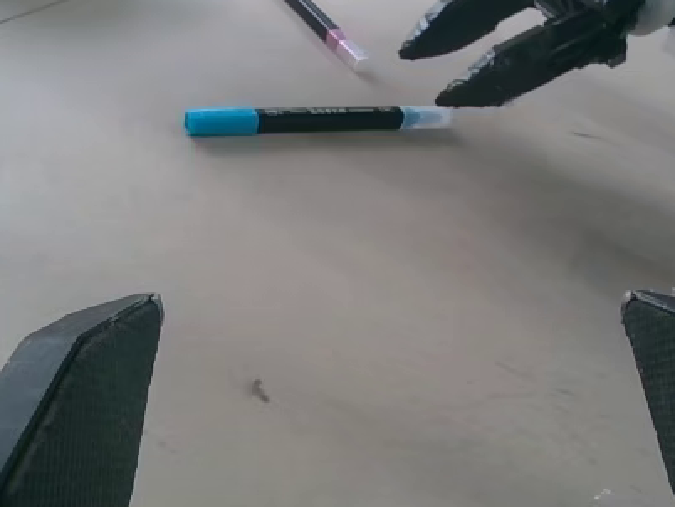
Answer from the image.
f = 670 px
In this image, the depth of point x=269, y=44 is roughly 0.372m.
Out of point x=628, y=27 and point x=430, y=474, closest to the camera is point x=430, y=474.
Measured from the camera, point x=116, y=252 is 0.221m away.
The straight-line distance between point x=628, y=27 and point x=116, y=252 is 0.248m.
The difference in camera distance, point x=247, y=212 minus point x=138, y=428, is 0.169m.
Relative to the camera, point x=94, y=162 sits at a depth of 0.252m.
